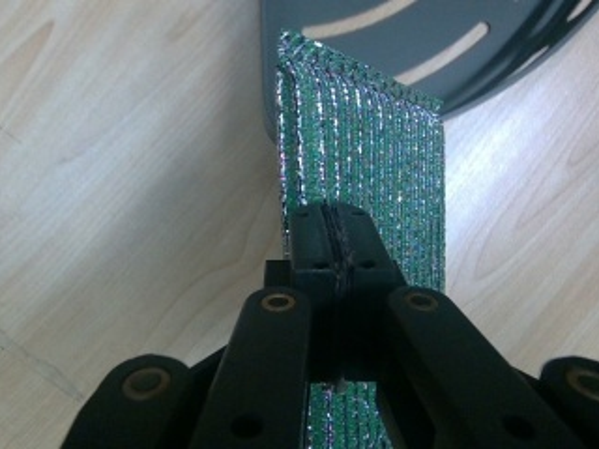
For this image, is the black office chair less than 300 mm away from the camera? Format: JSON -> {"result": null}
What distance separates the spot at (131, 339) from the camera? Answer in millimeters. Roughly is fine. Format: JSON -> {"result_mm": 230}
